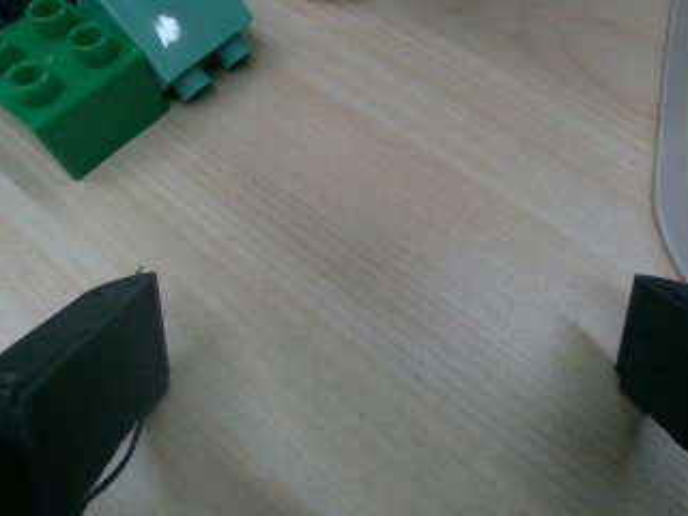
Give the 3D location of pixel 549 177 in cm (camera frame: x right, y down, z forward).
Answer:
(5.3, -2.1, 11.9)

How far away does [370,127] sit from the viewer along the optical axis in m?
0.127

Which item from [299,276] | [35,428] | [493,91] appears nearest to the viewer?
[35,428]

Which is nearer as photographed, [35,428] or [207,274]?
[35,428]

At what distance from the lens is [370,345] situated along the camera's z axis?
10.0 centimetres

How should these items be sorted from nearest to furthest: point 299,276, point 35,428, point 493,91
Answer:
point 35,428 → point 299,276 → point 493,91

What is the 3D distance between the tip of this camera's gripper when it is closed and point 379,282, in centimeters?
0.7

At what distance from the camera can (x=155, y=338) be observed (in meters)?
0.079

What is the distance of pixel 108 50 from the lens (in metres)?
0.109

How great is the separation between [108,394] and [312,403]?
0.133 feet

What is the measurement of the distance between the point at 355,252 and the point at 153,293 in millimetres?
48

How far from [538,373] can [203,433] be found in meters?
0.069

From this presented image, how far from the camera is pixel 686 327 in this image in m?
0.068

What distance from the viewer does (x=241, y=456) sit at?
90 millimetres

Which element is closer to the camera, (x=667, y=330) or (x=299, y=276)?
(x=667, y=330)

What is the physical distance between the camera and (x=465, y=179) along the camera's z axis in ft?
0.390

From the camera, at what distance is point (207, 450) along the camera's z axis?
3.57 inches

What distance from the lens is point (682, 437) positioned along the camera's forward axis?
7.0cm

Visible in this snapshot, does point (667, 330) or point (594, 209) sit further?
point (594, 209)

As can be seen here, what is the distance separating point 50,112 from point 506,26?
0.129 meters

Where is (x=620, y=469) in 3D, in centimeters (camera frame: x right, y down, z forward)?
(5.3, 4.0, 8.8)

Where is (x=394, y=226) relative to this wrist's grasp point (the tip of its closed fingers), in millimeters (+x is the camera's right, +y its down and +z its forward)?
(2, -14, 0)

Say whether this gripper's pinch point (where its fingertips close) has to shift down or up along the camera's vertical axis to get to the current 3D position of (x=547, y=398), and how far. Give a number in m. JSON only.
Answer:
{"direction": "down", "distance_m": 0.022}

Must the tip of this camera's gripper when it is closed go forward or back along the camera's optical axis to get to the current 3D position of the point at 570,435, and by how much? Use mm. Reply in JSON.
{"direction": "back", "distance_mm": 21}

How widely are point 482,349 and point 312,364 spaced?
0.036 metres

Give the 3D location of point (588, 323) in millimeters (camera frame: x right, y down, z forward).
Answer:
(53, 14, 101)

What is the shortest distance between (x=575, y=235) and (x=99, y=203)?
11.7 centimetres
